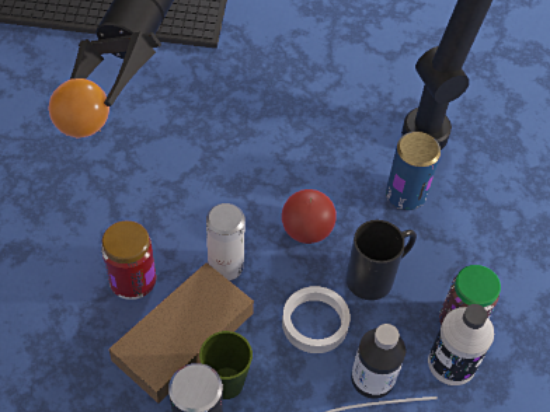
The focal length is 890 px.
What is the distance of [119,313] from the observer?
1.29 m

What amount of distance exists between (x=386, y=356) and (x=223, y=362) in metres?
0.23

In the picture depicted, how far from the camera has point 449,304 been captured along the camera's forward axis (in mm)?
1240

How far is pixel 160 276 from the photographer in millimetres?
1324

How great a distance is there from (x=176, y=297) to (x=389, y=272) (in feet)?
1.00

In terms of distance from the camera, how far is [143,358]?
1204 mm

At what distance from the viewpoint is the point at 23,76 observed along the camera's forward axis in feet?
5.04

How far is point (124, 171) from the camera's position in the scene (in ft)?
4.70

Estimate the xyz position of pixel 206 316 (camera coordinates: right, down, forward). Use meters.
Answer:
(-0.095, 0.154, 1.245)

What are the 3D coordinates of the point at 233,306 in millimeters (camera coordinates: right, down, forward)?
(-58, 142, 1255)

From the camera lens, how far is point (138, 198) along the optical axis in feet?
4.60

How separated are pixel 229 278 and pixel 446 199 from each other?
379 millimetres

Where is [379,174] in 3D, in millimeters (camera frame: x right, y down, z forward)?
(170, -51, 1449)

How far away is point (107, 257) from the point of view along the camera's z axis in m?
1.23

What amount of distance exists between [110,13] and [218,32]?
0.44 m

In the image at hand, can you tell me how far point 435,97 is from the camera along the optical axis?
135.8cm
